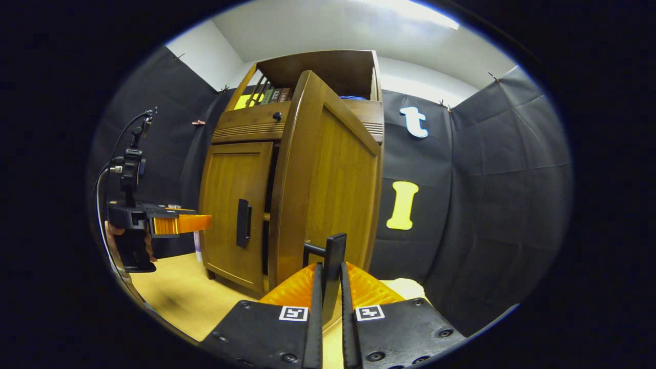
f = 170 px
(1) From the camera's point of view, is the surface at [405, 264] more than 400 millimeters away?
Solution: yes
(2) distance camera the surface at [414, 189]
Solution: 899 millimeters
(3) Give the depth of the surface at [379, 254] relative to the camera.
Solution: 905 millimeters
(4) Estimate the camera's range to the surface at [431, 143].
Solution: 897 millimeters
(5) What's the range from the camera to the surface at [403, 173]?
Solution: 915 millimeters
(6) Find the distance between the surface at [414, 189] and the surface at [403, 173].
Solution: 133 millimeters
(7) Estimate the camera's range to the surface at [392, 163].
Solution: 928 millimeters
